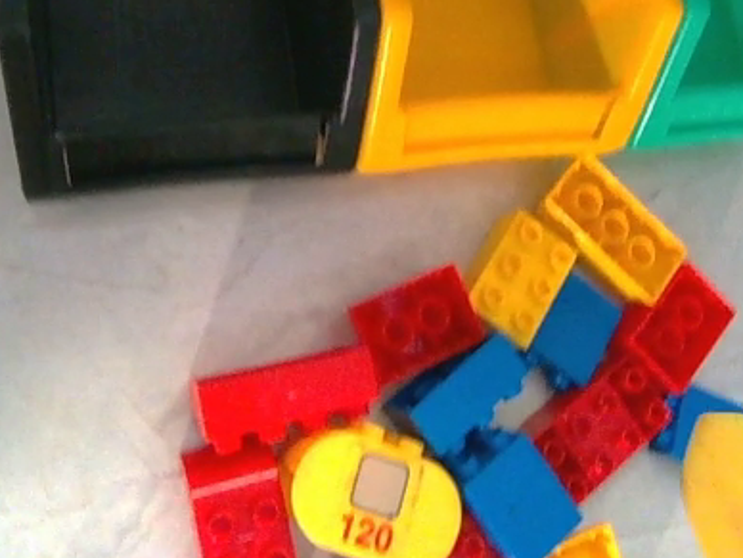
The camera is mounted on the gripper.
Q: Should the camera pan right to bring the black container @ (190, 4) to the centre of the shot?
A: no
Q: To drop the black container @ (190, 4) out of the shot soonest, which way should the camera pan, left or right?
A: right
